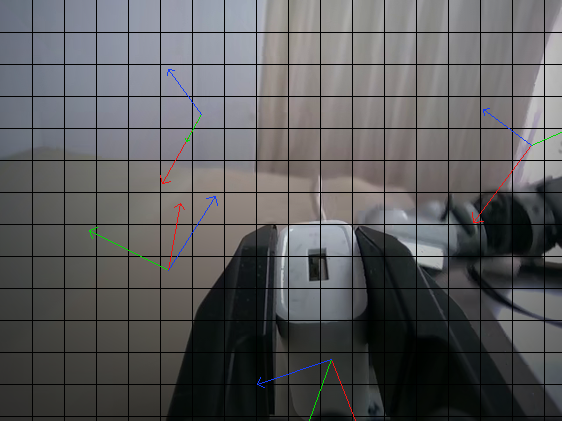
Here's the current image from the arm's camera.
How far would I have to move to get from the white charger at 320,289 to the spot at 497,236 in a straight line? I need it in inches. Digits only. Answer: 11.4
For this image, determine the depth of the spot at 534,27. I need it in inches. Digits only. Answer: 45.5
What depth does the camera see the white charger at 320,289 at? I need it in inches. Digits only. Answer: 3.0
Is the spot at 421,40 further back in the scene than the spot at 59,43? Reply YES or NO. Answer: YES
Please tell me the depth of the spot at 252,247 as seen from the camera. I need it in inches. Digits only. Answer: 3.2
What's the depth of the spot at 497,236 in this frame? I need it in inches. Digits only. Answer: 11.9
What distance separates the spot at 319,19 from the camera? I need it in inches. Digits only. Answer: 49.1
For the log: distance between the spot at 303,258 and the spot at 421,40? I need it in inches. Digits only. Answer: 54.5
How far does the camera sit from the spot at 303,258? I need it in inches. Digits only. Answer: 3.4
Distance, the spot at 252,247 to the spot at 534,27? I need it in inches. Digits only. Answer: 59.8
